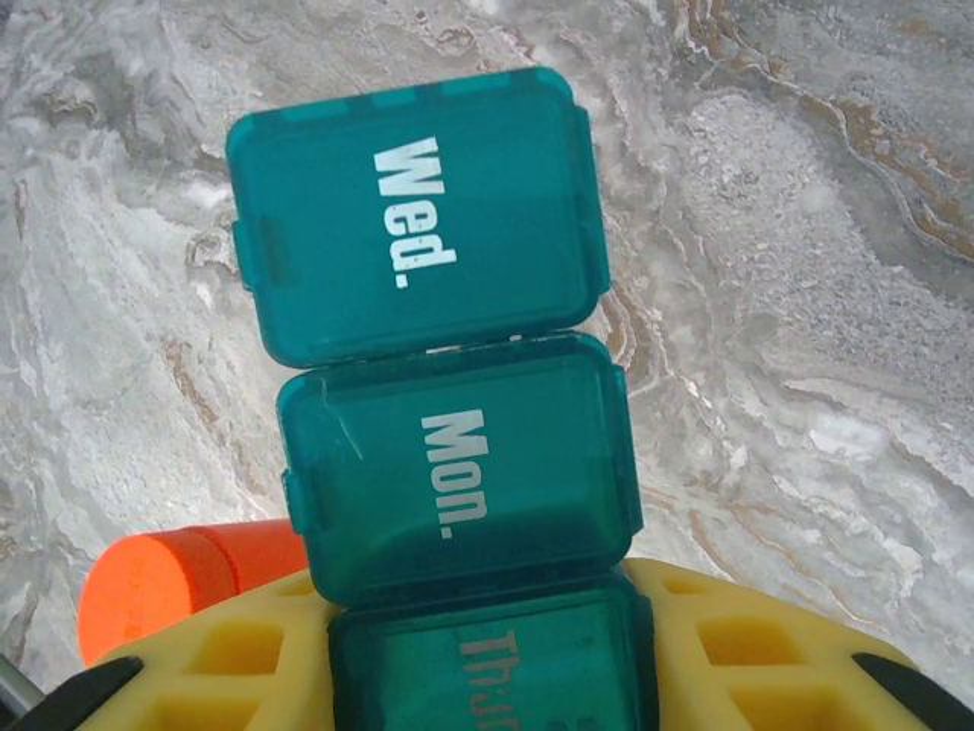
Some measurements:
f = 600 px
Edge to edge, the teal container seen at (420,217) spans 2.7 centimeters.
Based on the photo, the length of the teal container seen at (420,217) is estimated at 4.0 centimeters.
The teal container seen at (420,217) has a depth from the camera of 6.4 centimeters.
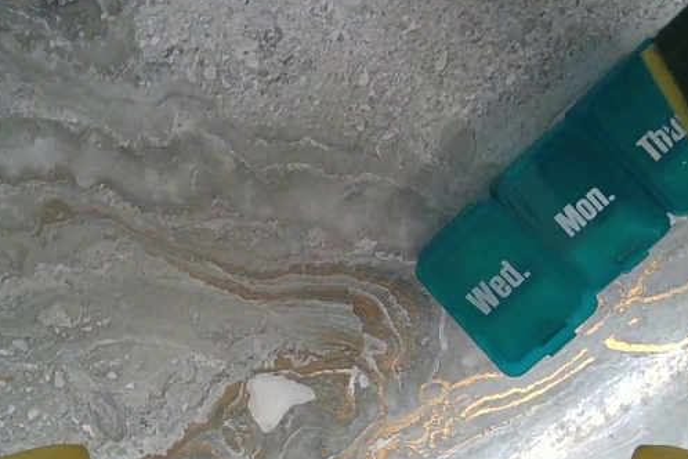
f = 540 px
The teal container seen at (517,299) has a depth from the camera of 13.2 centimeters.
